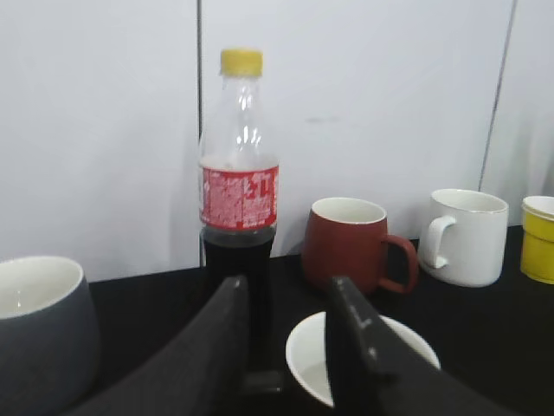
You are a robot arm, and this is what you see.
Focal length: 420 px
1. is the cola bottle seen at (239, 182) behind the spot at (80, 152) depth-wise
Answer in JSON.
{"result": false}
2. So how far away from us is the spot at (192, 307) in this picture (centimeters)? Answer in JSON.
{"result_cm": 39}
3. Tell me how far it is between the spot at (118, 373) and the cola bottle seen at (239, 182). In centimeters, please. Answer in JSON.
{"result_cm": 16}
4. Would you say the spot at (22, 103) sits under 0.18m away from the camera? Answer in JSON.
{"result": false}
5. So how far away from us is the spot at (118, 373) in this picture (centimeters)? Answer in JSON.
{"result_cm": 31}
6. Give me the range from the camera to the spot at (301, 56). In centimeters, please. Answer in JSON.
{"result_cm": 46}
